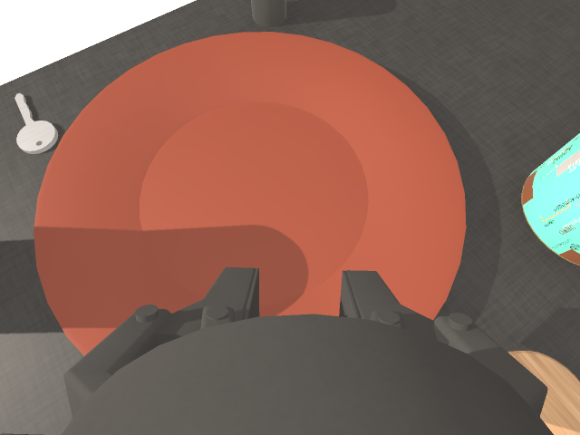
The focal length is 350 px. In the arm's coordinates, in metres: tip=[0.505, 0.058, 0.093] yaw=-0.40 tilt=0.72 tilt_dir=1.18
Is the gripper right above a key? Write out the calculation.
Key: at (34, 130)
Spot straight below the gripper: (295, 331)
Gap right in the image ≈ -0.183 m
Gap up in the image ≈ 0.128 m
Image right, in the arm's axes = (cos(yaw), sin(yaw)) = (cos(-0.40), sin(-0.40)) = (0.921, -0.389)
Image up, in the arm's axes = (-sin(yaw), cos(yaw)) = (0.389, 0.921)
Move = gap right × image right + gap up × image up = -0.183 × (0.921, -0.389) + 0.128 × (0.389, 0.921) = (-0.119, 0.189) m
Goal = tip + move = (0.505, 0.058) + (-0.119, 0.189) = (0.386, 0.247) m
Distance to move = √((-0.119)² + 0.189²) = 0.223 m
Lined up (within 0.02 m)? 0.223 ≥ 0.02, so no
